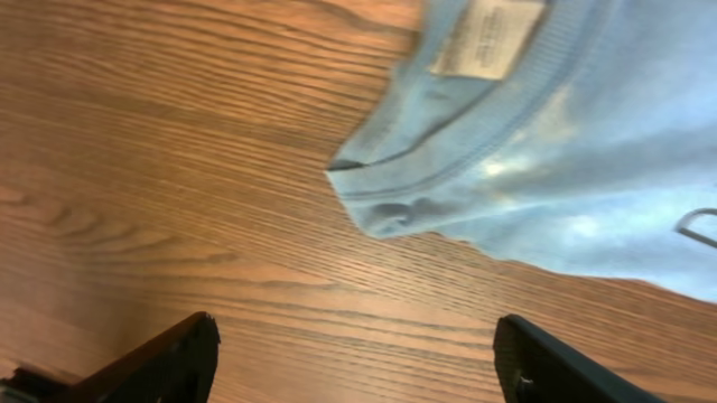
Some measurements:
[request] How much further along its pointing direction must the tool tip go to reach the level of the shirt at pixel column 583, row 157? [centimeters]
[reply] 9.5 centimetres
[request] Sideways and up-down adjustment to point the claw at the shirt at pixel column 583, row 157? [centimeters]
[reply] 10.9 centimetres to the right, 1.8 centimetres up
